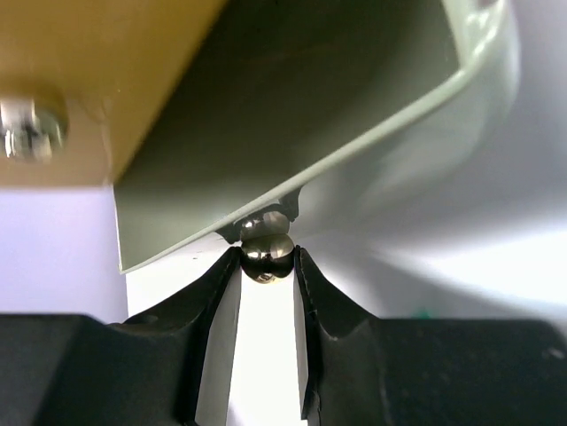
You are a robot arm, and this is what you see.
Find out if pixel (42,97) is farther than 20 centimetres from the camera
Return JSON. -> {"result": false}
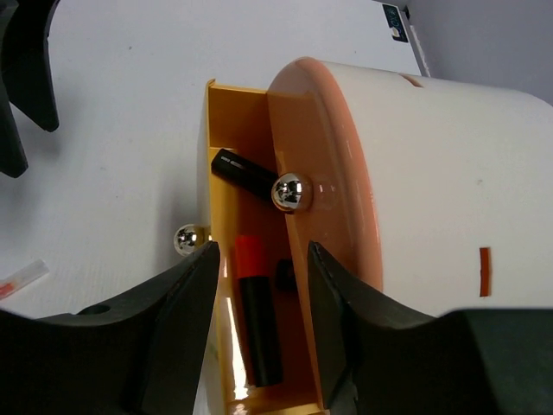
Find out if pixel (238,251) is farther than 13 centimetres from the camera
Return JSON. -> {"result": true}
